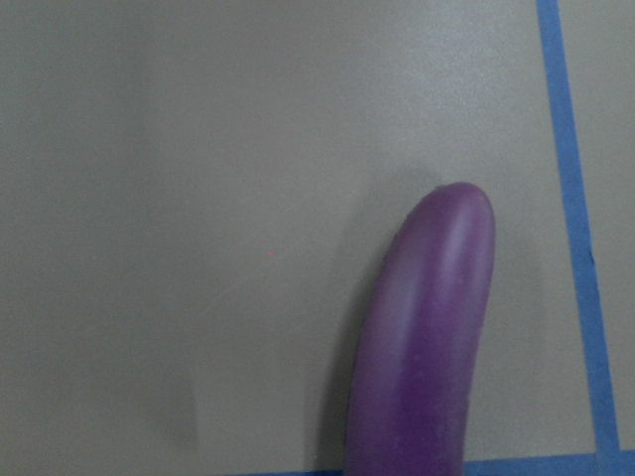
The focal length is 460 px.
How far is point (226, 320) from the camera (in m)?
0.181
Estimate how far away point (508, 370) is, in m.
0.183
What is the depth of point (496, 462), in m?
0.178
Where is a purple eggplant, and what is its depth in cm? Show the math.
Location: (424, 319)
Opposite edges: (364, 323), (479, 340)
Apparent size = √((479 - 364)² + (340 - 323)²) = 116 px
Actual size ≈ 3.9 cm
Distance from the camera = focal length × actual size / apparent size = 460 × 3.9 / 116 = 15.5 cm
